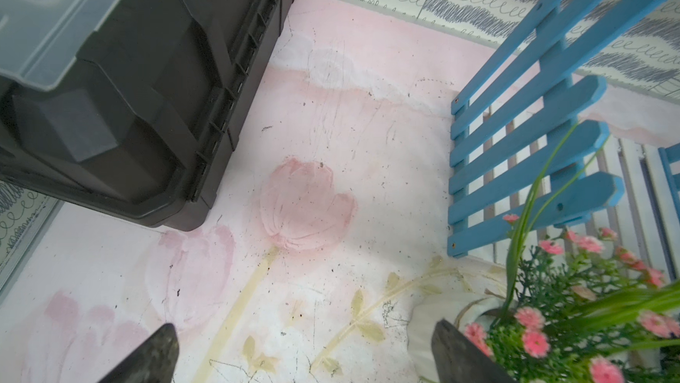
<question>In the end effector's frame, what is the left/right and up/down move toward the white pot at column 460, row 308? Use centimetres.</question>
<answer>Move the gripper 12.9 centimetres right and 9.1 centimetres down.</answer>
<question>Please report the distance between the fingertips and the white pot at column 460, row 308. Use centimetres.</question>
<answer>18.1 centimetres in a straight line.</answer>
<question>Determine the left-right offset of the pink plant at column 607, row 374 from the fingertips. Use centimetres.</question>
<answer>Estimate: 11.3 centimetres right.</answer>
